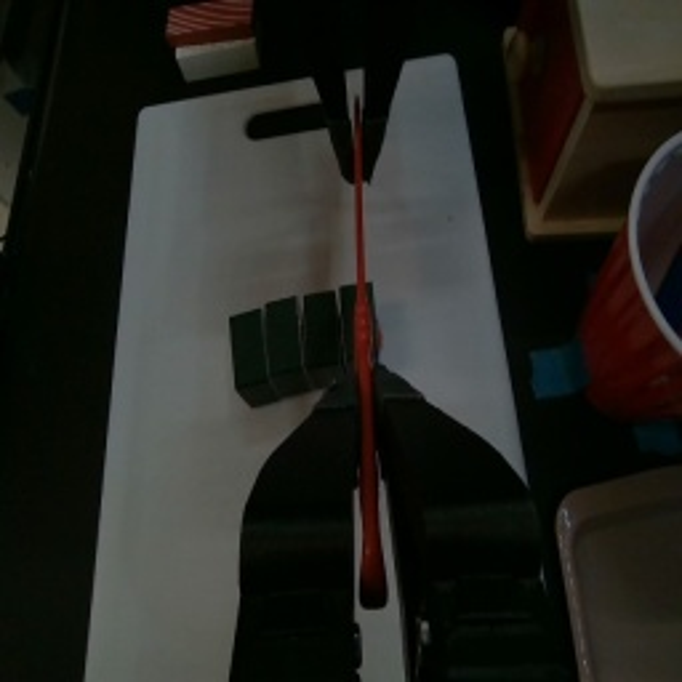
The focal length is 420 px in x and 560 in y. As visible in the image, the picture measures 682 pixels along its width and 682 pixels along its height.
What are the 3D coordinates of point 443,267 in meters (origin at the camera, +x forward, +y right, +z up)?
(0.287, 0.069, 0.038)

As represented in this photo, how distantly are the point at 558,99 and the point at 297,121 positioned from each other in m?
0.190

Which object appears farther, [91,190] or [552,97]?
[91,190]

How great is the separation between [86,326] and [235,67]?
199mm

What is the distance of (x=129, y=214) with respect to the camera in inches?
12.95

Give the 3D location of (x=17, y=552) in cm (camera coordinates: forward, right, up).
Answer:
(27.0, -21.3, -10.3)

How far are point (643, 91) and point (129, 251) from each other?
0.333 metres

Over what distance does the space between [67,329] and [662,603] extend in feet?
1.317

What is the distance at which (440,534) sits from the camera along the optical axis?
0.232 ft

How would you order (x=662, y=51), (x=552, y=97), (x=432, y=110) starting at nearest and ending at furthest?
(x=662, y=51)
(x=552, y=97)
(x=432, y=110)

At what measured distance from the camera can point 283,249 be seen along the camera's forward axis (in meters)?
0.306

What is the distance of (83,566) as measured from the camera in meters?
0.262

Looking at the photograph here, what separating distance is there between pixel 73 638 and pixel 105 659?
0.024 meters

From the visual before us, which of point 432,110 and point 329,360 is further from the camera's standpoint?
point 432,110

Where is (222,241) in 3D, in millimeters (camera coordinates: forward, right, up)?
(315, -92, 57)

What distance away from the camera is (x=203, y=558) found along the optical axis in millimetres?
255

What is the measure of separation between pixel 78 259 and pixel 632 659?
412 millimetres

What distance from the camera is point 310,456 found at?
8.8 cm

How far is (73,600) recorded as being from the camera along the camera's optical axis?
25.7 cm

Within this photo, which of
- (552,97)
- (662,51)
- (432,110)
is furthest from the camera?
(432,110)

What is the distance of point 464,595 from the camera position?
0.228 ft

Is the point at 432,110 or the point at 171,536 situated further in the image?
the point at 432,110

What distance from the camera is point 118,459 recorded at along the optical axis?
27.7 centimetres
